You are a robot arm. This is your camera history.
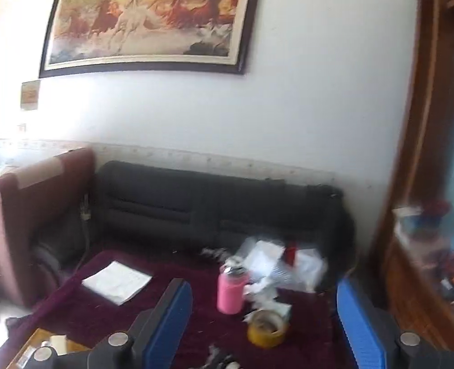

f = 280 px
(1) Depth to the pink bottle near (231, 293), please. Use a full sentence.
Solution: The distance from the camera to the pink bottle near (231, 293) is 0.76 metres.
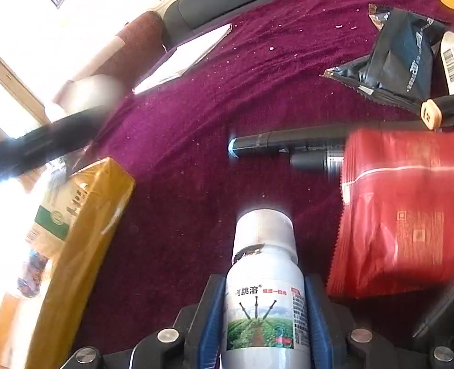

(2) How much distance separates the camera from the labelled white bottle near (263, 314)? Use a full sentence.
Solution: From the lens, the labelled white bottle near (263, 314) is about 0.09 metres away.
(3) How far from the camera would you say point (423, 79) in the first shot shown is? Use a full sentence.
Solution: The image puts point (423, 79) in the first shot shown at a depth of 1.28 metres.
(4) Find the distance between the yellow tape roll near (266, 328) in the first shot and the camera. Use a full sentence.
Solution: The camera is separated from the yellow tape roll near (266, 328) in the first shot by 0.69 metres.
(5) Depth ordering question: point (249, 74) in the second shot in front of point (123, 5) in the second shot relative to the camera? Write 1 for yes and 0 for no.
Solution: 1
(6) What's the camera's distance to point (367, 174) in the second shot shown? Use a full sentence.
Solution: Seen from the camera, point (367, 174) in the second shot shown lies at a depth of 0.12 metres.
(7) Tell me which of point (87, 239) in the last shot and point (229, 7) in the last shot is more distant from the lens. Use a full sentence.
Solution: Of point (87, 239) in the last shot and point (229, 7) in the last shot, the more distant from the viewpoint is point (229, 7) in the last shot.
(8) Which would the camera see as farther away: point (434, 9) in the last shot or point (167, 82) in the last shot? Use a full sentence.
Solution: Between point (434, 9) in the last shot and point (167, 82) in the last shot, the greater distance from the camera belongs to point (167, 82) in the last shot.
